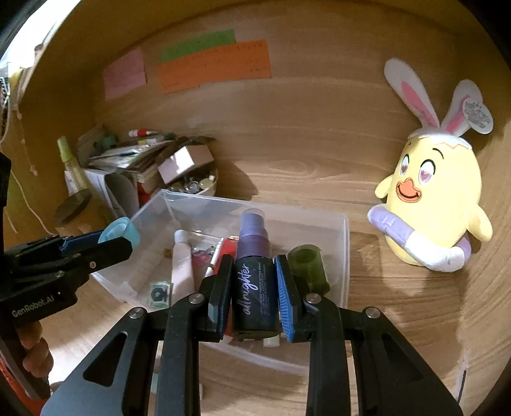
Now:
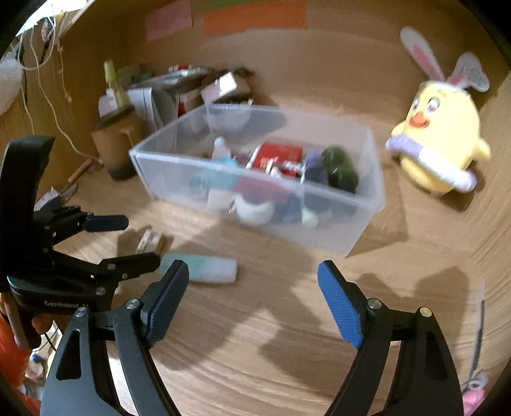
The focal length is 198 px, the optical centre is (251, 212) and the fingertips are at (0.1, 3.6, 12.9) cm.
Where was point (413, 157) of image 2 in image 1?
[399, 243]
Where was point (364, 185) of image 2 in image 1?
[334, 292]
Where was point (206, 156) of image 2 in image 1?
[167, 254]
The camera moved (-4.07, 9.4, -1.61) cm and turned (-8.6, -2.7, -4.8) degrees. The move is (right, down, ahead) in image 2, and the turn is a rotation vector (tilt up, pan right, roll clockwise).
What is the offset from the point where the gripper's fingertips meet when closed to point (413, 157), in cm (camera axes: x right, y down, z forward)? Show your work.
Match in image 1: (399, 243)
Lens distortion: too large to triangulate
Depth by eye ~ 18.5 cm
Right of the camera ~ 21.1 cm
Down from the camera ~ -7.1 cm
Offset = (right, down, depth) - fingertips = (21.1, -7.1, 18.5) - (0.1, 3.6, 12.9) = (21.0, -10.7, 5.6) cm
Between the fingers? no
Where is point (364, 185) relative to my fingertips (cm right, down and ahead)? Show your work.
Match in image 1: (334, 292)
Lens distortion: too large to triangulate
Depth by eye ~ 18.0 cm
Right of the camera ~ 11.7 cm
Down from the camera ~ -2.8 cm
Offset = (right, down, depth) - fingertips = (11.7, -2.8, 18.0) - (0.1, 3.6, 12.9) = (11.6, -6.4, 5.1) cm
Between the fingers? no
